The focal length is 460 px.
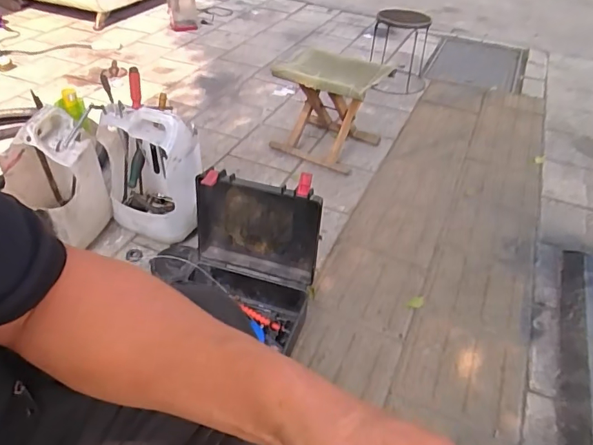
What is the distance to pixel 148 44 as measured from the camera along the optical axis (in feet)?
7.43

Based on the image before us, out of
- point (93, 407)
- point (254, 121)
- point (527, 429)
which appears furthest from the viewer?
point (254, 121)

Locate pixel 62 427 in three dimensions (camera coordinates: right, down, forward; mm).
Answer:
(-184, 160, 363)

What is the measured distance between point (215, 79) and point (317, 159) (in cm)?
78.5

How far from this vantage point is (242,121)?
5.703 feet

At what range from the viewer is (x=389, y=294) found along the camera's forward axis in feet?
3.66

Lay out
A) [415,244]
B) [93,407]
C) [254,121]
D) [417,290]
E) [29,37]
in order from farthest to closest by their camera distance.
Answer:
[29,37], [254,121], [415,244], [417,290], [93,407]

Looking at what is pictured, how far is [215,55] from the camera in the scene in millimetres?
2201

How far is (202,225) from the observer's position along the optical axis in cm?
105.6

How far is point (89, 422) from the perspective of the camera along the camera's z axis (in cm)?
36.6

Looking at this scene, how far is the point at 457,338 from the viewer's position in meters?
1.02

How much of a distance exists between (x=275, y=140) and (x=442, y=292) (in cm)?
80.5

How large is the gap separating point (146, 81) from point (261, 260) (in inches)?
51.73

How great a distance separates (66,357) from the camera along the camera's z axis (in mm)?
318

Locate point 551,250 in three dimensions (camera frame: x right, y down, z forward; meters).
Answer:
(0.683, 0.074, 1.242)

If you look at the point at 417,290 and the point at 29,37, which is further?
the point at 29,37

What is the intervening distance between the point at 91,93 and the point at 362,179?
1182mm

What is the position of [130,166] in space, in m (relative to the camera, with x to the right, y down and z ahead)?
(-0.440, -0.150, 1.216)

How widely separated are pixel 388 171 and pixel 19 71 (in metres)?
1.68

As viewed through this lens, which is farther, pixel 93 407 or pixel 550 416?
pixel 550 416

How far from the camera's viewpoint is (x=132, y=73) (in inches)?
41.34

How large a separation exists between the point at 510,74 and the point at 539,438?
1820 mm
